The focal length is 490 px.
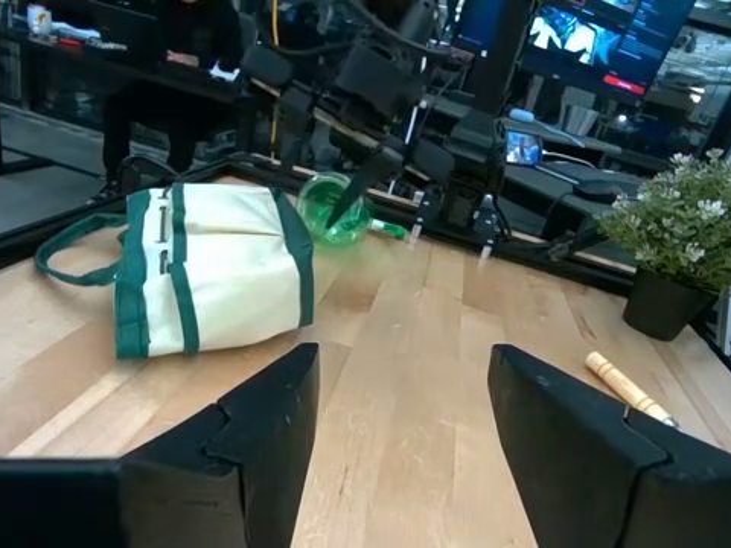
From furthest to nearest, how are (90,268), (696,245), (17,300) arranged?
(696,245), (90,268), (17,300)

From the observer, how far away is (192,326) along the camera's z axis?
0.336 m

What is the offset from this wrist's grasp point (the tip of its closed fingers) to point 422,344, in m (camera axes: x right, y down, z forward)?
(0.045, 0.046, 0.353)

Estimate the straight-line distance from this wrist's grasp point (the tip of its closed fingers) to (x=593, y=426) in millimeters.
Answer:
47

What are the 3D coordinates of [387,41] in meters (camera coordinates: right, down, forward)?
(0.017, -0.180, 0.382)

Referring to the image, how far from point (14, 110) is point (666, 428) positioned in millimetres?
4899

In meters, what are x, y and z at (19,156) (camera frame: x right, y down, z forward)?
(-2.159, -0.735, 3.015)

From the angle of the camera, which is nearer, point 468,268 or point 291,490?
point 291,490

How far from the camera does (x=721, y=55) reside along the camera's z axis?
3.252 metres

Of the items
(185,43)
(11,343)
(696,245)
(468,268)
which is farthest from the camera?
(185,43)

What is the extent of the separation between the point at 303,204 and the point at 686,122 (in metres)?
3.777

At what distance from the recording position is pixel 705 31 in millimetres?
3233

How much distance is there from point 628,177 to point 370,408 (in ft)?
3.980

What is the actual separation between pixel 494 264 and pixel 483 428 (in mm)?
385

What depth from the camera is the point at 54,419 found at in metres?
0.278

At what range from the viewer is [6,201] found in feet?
7.947

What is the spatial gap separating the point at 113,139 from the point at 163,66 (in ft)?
2.147

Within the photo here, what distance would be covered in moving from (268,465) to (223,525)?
16 mm

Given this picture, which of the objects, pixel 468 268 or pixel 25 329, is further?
pixel 468 268

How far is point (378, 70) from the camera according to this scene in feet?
1.225

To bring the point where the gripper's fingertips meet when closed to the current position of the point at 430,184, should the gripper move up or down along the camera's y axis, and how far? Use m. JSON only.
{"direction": "up", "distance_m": 0.097}

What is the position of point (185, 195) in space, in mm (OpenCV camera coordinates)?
(-156, -68, 423)

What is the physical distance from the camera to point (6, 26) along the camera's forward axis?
207.4 cm

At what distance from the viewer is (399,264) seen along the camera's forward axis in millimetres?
630

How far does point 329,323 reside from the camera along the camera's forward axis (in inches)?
17.88

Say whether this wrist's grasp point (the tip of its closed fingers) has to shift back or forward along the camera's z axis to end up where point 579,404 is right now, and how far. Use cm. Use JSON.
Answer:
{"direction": "back", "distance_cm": 3.4}

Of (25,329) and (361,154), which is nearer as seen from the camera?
(25,329)
